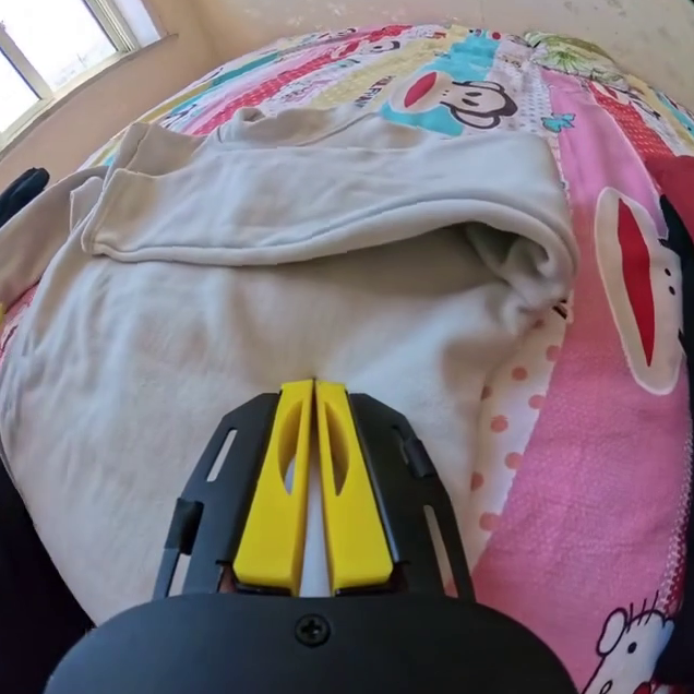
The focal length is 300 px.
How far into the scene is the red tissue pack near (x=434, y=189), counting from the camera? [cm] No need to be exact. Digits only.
Can't see any red tissue pack.
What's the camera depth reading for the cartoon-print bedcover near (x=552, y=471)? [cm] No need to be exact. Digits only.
16
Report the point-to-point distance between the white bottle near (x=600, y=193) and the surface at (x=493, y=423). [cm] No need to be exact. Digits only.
Not in view.
